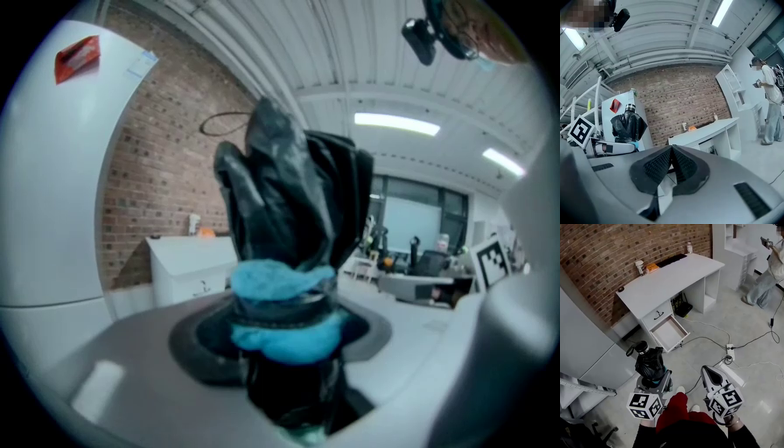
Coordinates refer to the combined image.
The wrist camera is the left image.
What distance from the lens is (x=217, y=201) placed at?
1234 millimetres

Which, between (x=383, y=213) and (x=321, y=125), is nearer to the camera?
(x=321, y=125)

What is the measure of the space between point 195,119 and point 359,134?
2658 millimetres

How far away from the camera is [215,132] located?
101.8cm

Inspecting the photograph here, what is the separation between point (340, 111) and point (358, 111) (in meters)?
0.28

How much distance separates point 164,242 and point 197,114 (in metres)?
1.06

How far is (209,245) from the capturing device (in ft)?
2.96

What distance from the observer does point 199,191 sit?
40.82 inches

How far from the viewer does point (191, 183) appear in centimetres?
95.7

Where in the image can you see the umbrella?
(293, 211)

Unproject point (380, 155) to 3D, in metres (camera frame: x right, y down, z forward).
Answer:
(2.273, -1.583, 2.379)

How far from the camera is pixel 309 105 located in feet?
5.38

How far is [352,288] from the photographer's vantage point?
6.758ft

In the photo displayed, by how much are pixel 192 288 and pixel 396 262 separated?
9.628 feet

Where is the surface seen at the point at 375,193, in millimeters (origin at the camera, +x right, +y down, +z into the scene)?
(2355, -769, 2836)

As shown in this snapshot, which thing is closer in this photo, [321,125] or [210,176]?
[210,176]

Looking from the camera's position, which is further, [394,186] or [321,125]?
[394,186]

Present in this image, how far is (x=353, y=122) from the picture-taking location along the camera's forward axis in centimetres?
176.1
